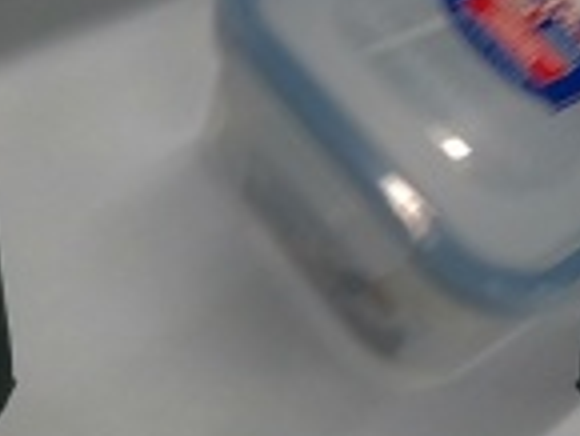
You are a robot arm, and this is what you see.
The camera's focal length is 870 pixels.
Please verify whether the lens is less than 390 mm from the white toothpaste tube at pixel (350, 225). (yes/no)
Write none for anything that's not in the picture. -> none
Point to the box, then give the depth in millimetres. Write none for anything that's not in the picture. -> (518, 86), 170 mm
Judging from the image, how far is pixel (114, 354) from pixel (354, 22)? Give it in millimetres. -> 80 mm
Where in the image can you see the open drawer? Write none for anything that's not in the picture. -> none
